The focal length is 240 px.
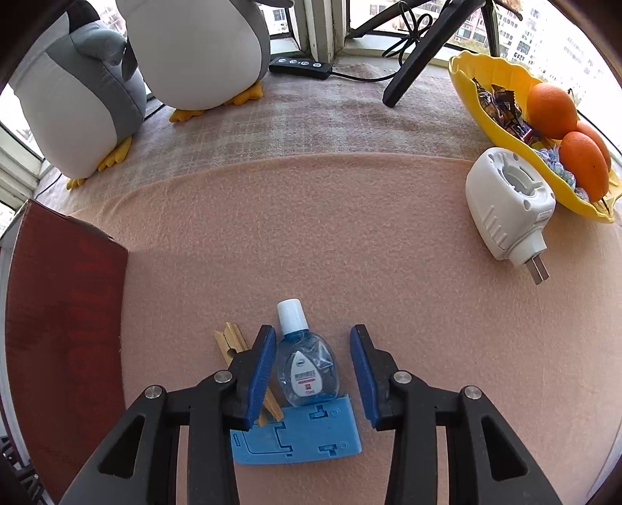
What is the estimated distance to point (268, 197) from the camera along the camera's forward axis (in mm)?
152

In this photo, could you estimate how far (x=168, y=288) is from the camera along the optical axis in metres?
0.143

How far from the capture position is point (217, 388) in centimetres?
6.9

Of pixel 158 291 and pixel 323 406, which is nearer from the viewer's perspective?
pixel 323 406

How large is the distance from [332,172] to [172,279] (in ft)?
0.430

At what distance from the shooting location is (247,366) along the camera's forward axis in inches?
3.26

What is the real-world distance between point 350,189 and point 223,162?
0.101 m

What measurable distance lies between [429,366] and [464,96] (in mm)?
184

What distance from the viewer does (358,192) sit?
0.147m

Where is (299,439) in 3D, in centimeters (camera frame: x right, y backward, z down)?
(-0.7, -10.7, 9.3)

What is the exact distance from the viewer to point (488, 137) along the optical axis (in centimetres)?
12.6

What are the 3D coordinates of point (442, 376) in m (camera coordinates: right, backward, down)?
(0.076, -0.114, 0.062)

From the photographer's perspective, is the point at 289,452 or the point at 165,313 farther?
the point at 165,313

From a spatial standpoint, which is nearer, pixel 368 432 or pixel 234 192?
pixel 368 432

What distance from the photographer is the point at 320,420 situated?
10.9cm

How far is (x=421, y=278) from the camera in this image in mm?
130

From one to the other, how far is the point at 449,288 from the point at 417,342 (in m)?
0.038

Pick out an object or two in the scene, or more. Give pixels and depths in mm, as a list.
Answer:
- eye-drop bottle [307,361]: 107 mm
